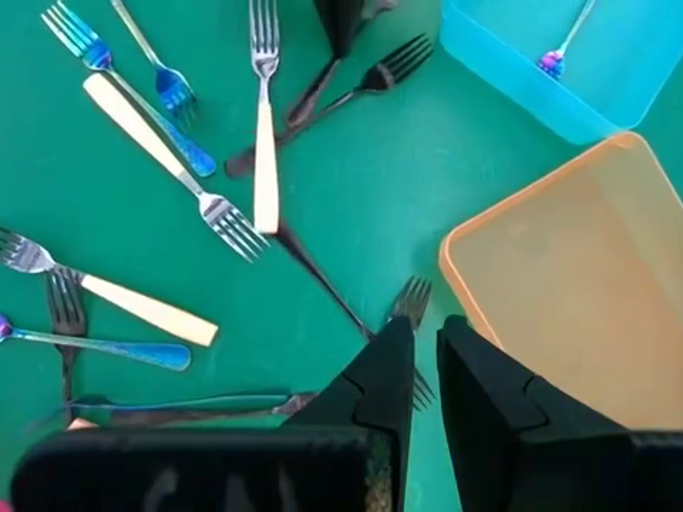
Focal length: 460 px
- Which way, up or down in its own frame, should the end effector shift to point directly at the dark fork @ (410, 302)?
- Down.
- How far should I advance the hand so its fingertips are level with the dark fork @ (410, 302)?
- 0.268 metres.
